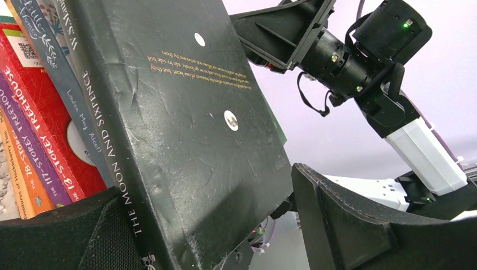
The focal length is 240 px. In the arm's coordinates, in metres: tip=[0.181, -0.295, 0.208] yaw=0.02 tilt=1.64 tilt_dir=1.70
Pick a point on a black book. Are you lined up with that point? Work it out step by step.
Black book: at (194, 152)
Going straight down, the gripper lands at: (229, 168)
Offset right in the picture ≈ -0.034 m
Offset up in the picture ≈ -0.016 m (measured parallel to the ground, though from here the point appears above the landing spot)
Picture right, in the arm's axes = (cos(yaw), sin(yaw)) = (cos(0.02), sin(0.02)) = (1.000, 0.020)
Picture up, in the arm's axes = (-sin(yaw), cos(yaw)) = (-0.020, 1.000)
Move = offset right × picture right + offset up × picture up = -0.034 × (1.000, 0.020) + (-0.016) × (-0.020, 1.000) = (-0.034, -0.017) m
Target = tip + move = (0.181, -0.295) + (-0.034, -0.017) = (0.147, -0.312) m
Distance to move = √((-0.034)² + (-0.017)²) = 0.038 m
Lined up (within 0.02 m)? 0.038 ≥ 0.02, so no
